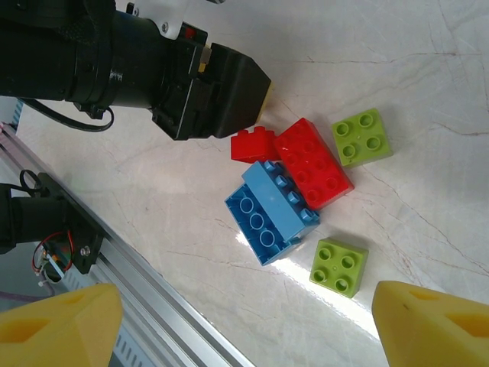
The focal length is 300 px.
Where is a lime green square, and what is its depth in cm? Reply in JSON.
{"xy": [361, 138], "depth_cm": 20.3}
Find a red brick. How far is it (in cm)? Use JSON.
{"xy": [314, 161], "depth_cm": 21.7}
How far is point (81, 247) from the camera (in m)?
0.403
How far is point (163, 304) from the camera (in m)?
0.325
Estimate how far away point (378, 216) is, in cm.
21.1
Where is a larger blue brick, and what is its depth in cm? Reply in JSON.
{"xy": [268, 223], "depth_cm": 23.9}
